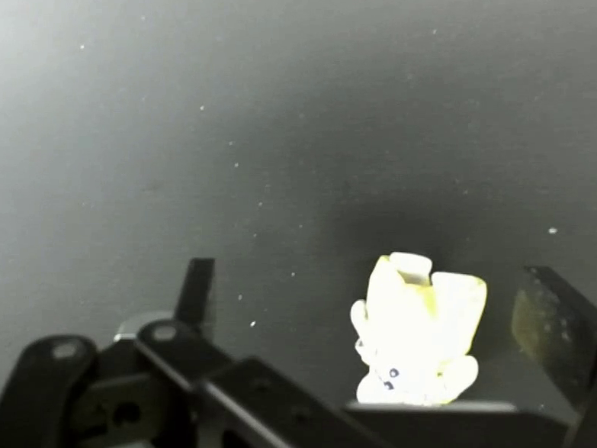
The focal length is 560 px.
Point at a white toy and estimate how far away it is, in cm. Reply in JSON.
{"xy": [418, 313], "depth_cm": 19.7}
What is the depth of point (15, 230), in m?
0.228
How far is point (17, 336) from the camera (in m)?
0.245
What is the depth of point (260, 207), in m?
0.216
